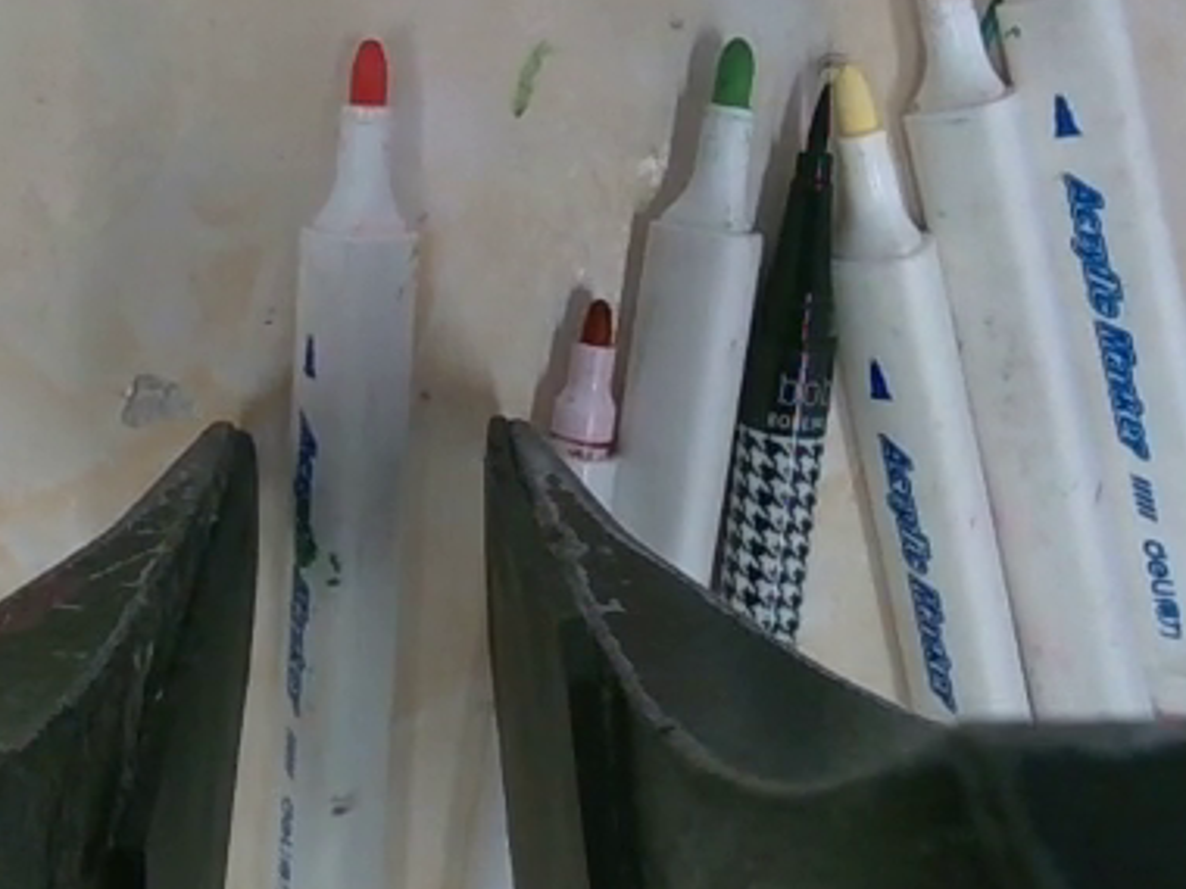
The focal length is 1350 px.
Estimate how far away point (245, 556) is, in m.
0.13
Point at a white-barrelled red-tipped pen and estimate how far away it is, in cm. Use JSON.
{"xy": [351, 350], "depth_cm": 14.3}
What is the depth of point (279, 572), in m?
0.15
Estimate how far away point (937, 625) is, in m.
0.15
